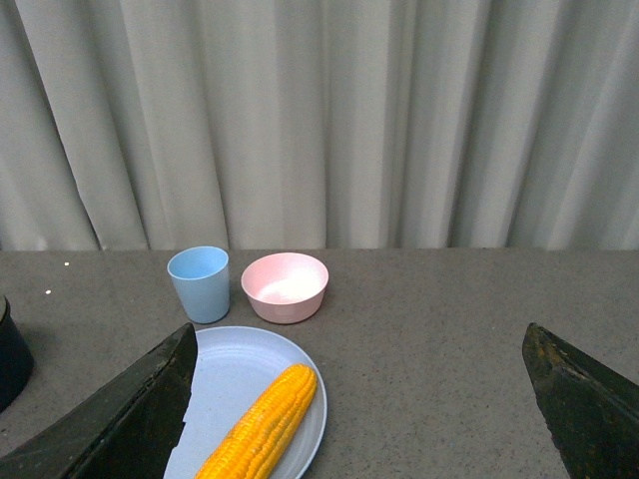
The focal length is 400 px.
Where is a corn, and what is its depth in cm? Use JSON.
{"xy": [262, 424], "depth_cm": 34.8}
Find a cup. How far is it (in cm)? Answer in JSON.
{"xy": [198, 284], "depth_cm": 50.0}
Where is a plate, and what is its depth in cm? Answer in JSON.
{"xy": [225, 370], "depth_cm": 45.9}
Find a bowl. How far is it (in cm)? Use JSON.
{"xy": [285, 285], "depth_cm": 60.7}
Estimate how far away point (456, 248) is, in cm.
70.5
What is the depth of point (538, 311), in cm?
55.0
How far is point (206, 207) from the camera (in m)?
0.663
